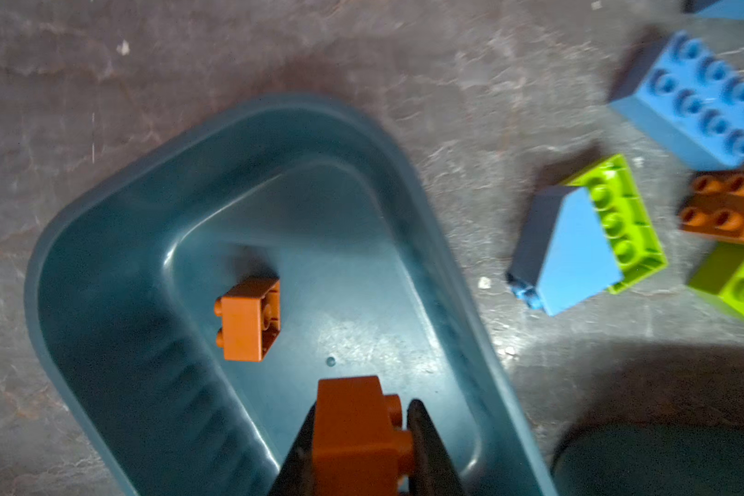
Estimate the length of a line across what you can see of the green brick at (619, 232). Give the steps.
Actual size ≈ 6.5 cm
Edges: (591, 165), (640, 280)
Apparent size = sqrt((640 - 591)^2 + (280 - 165)^2) = 125 px
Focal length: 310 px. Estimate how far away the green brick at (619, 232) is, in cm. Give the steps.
Depth = focal length * actual size / apparent size = 310 * 6.5 / 125 = 16.1 cm
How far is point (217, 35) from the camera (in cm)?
16.6
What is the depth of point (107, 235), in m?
0.132
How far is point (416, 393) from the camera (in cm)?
19.0
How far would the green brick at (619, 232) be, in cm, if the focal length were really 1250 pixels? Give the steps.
Depth = focal length * actual size / apparent size = 1250 * 6.5 / 125 = 65.0 cm
